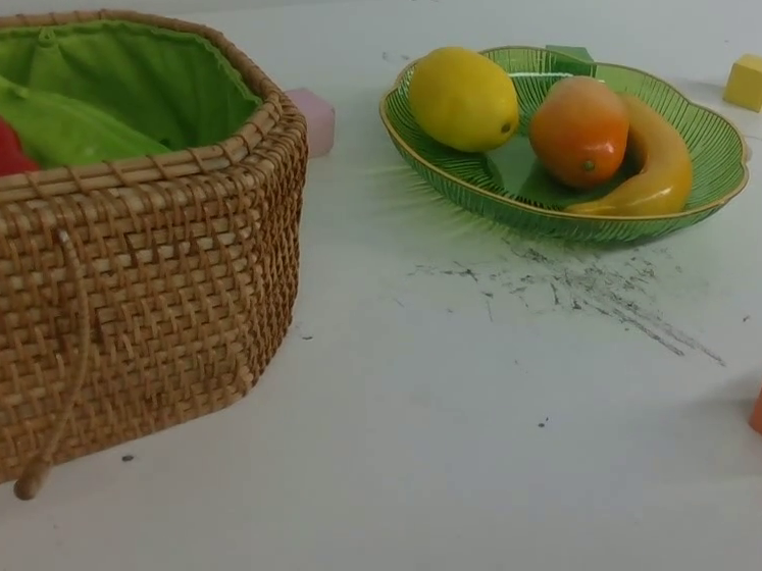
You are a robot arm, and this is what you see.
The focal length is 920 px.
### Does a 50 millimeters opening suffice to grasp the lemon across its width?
no

